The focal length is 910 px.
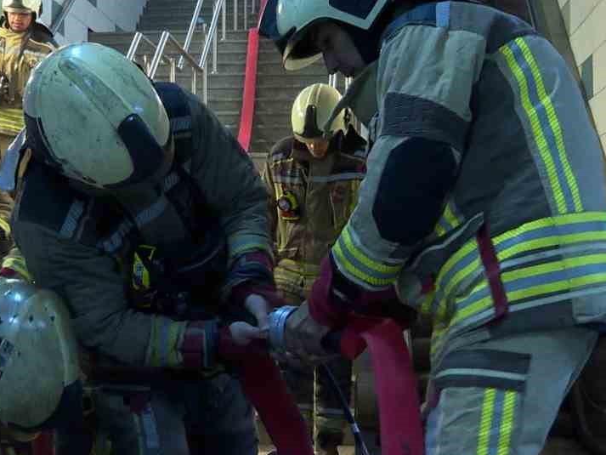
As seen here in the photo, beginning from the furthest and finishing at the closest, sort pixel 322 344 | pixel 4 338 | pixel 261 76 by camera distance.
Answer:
pixel 261 76
pixel 322 344
pixel 4 338

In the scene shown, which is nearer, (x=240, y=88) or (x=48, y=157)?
(x=48, y=157)

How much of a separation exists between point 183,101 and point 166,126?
8.5 inches

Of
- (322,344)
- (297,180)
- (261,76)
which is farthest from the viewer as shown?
(261,76)

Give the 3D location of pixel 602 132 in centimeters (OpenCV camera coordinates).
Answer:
(181, -58, 571)

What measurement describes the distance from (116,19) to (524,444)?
1139 cm

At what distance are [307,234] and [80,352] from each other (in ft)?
9.11

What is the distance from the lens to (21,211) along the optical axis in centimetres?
204

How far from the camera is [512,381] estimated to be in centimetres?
164

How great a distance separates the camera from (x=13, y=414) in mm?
1630

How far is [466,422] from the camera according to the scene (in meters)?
1.64

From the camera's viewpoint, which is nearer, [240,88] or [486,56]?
[486,56]

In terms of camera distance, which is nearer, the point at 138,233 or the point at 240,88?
the point at 138,233

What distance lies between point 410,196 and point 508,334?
0.30 metres

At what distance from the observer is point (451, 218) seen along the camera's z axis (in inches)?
68.4

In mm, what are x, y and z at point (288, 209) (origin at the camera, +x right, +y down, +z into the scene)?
(-79, -93, 4725)

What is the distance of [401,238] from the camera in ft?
5.53

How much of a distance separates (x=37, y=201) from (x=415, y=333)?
3.22 m

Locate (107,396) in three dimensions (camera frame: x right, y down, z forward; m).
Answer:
(-0.46, 0.40, 2.11)

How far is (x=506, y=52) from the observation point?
1.75 m

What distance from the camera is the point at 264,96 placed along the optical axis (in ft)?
28.9

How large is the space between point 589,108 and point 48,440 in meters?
4.20

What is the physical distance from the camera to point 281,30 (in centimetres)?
192
